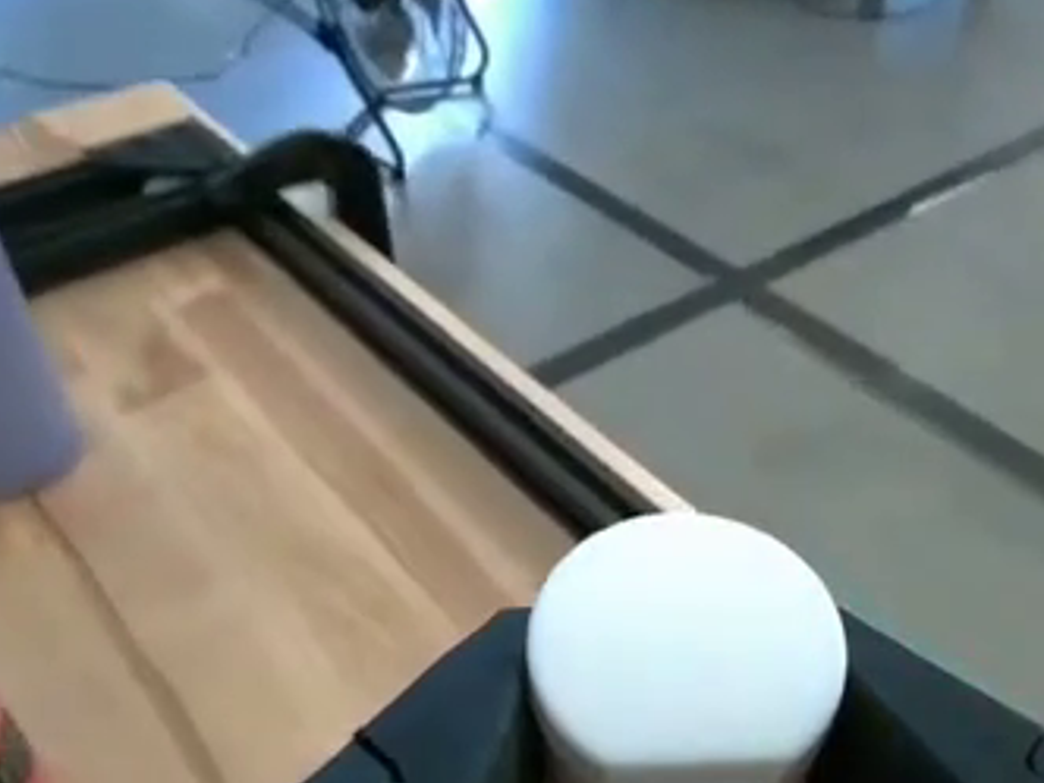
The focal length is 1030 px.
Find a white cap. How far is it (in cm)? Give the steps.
Pixel: (683, 624)
Endpoints: (533, 696), (838, 696)
Span in the image = 838 - 533 = 305 px
True span: about 2.5 cm
Depth = focal length * true span / span in the image = 1030 * 2.5 / 305 = 8.4 cm
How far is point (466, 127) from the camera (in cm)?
243.3
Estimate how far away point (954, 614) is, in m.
1.417
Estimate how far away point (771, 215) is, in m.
2.159
